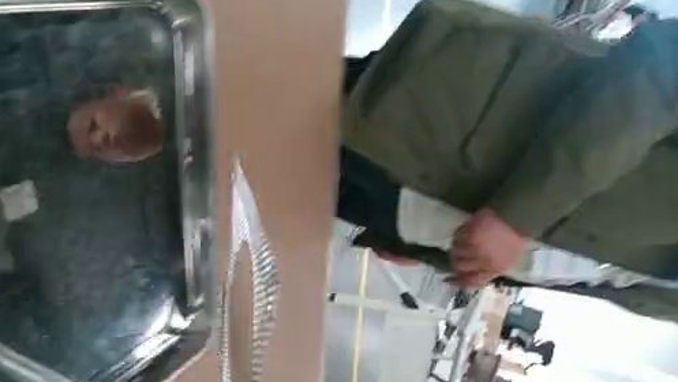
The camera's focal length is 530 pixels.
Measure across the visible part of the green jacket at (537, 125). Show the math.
Actual size: about 26.3 cm
Endpoints: (525, 234), (549, 26)
Apparent size = sqrt((549 - 525)^2 + (234 - 26)^2) = 209 px
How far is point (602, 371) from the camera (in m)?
4.843
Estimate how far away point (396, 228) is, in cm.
85.9
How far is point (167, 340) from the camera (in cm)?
40.5
